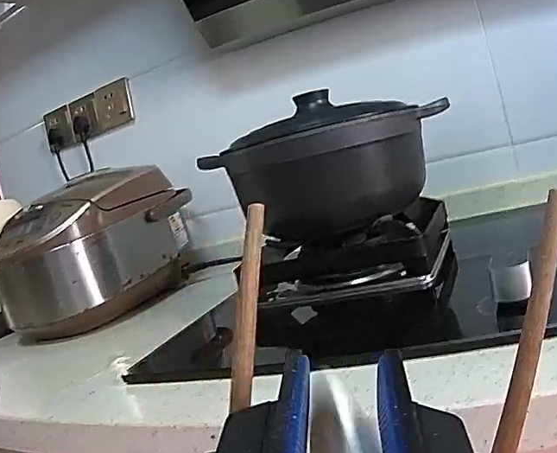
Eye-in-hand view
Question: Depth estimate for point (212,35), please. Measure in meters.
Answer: Approx. 0.839m.

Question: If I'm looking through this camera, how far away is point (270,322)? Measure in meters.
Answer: Approx. 0.524m.

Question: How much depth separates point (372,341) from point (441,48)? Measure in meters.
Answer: Approx. 0.388m.

